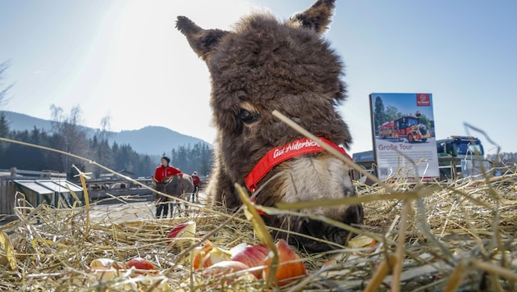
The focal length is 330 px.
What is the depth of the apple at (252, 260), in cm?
33.3
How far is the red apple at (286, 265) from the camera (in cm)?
28.3
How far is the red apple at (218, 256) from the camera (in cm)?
35.2
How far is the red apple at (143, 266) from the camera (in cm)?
35.6
